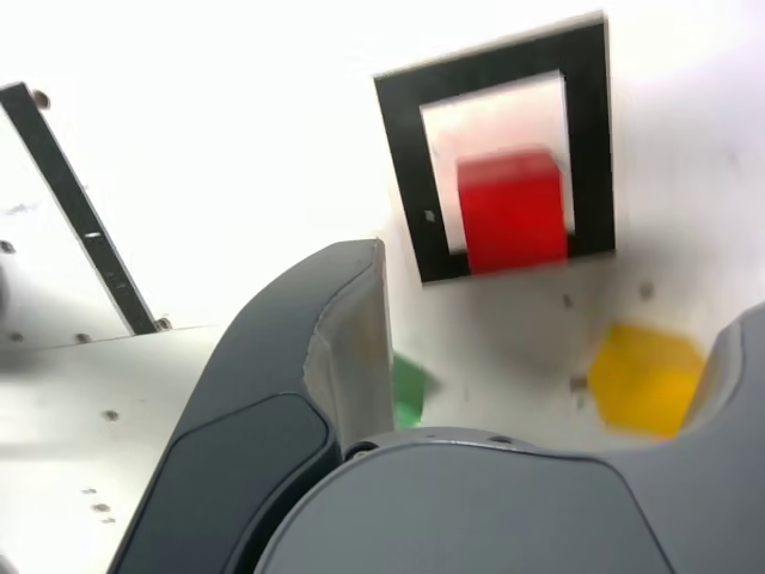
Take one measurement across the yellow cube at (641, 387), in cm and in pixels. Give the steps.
Actual size ≈ 5.5 cm
Opposite edges: (629, 432), (658, 330)
Size in pixels = sqrt((658 - 629)^2 + (432 - 330)^2) = 106 px
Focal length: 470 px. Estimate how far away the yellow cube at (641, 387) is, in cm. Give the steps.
Distance = focal length * actual size / size in pixels = 470 * 5.5 / 106 = 24.4 cm
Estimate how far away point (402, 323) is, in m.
0.264
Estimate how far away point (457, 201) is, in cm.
22.7
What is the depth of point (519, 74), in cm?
19.8
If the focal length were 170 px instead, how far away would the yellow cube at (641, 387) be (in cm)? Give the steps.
Distance = focal length * actual size / size in pixels = 170 * 5.5 / 106 = 8.8 cm
